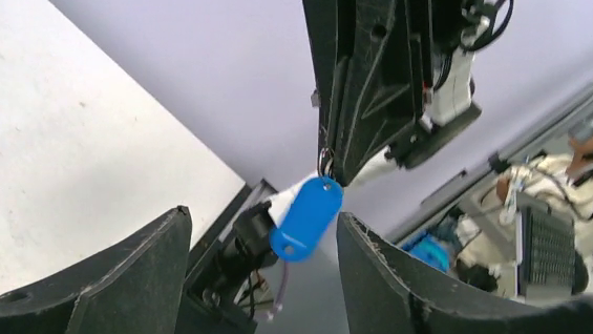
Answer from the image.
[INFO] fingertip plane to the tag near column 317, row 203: 0.035 m
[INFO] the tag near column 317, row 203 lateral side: Right
